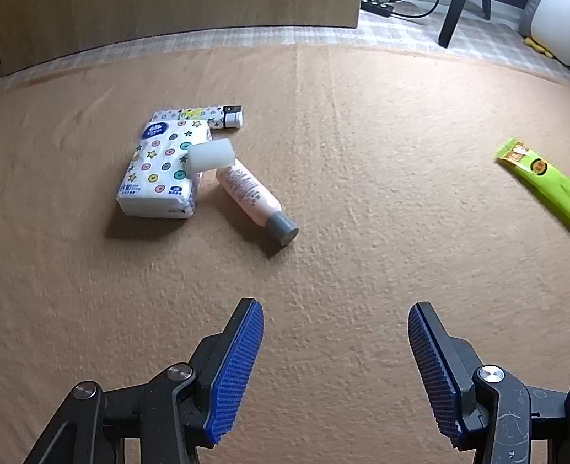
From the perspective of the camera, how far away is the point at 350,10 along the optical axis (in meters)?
0.341

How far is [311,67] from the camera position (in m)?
0.313

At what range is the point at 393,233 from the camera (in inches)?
8.78

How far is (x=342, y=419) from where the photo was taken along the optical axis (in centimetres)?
16.9

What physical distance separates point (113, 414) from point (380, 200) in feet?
0.699

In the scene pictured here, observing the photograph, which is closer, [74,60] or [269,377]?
[269,377]

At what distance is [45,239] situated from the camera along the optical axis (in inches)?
8.93

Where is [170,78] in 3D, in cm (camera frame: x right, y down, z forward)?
(-12.3, -15.4, 31.2)

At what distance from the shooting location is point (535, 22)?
344 millimetres

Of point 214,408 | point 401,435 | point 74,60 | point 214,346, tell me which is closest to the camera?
point 214,408

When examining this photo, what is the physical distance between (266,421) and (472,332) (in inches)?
5.45

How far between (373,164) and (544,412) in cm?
21.9

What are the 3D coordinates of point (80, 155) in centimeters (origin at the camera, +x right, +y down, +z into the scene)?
(-19.1, -6.6, 26.6)

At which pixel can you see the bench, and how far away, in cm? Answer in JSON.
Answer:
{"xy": [334, 106], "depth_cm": 28.4}

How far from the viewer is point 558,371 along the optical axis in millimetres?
165

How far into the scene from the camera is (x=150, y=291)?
207mm

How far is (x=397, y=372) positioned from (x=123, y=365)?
0.167 meters

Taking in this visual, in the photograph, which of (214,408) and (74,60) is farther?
(74,60)
